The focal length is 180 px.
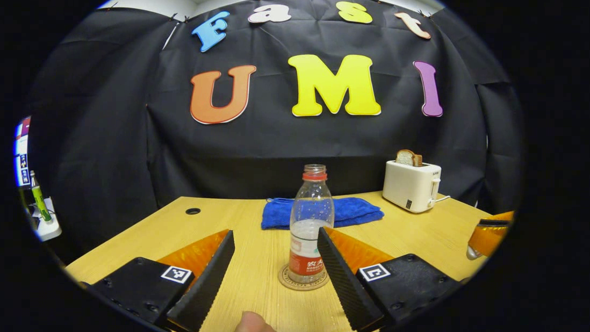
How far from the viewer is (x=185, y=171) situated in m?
0.584

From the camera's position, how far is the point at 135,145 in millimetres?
475

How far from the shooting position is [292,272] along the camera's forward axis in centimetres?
21.1

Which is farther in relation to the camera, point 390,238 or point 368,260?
point 390,238

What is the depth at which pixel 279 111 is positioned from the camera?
55.2cm

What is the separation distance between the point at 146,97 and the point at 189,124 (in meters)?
0.317

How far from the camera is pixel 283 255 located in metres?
0.284

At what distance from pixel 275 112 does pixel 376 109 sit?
1.190ft

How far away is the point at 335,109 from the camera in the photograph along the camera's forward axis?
1.781ft

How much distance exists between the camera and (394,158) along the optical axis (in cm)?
57.2

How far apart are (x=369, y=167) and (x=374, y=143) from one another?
99 millimetres

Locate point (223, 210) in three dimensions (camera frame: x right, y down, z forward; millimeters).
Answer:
(-221, 161, 491)

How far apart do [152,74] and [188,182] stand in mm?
647

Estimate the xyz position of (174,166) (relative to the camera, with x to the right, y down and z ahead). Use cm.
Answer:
(-49.0, 0.8, 58.2)

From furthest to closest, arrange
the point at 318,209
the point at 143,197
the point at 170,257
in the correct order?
the point at 143,197, the point at 318,209, the point at 170,257

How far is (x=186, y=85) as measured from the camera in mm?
545

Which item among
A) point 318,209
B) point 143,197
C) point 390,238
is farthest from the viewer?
point 143,197

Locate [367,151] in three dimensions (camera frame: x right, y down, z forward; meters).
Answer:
(0.256, -0.054, 0.563)

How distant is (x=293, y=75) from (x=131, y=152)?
2.381ft

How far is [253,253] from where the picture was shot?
0.944 ft

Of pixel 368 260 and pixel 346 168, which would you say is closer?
pixel 368 260

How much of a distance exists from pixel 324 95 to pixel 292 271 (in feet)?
1.853
